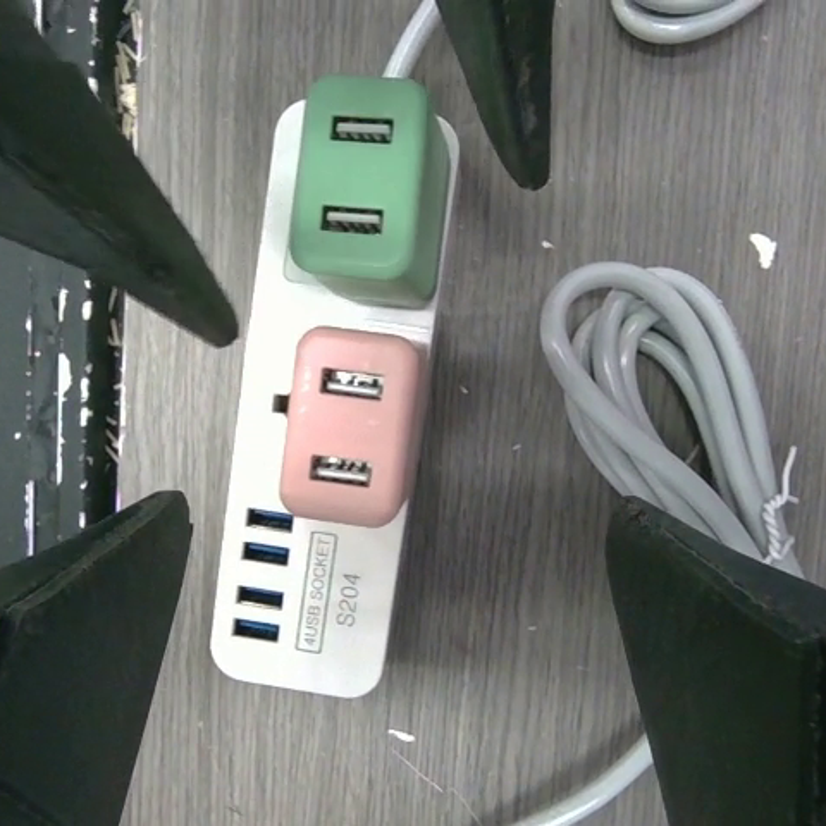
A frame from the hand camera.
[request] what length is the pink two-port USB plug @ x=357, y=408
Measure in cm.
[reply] around 3.9 centimeters
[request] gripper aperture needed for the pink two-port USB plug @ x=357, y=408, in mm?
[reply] around 27 millimeters
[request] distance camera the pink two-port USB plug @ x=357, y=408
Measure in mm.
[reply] around 150 millimeters
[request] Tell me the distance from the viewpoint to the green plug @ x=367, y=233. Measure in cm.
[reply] around 14.7 centimeters
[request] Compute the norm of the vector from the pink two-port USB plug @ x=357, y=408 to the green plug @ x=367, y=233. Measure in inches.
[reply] around 1.4 inches
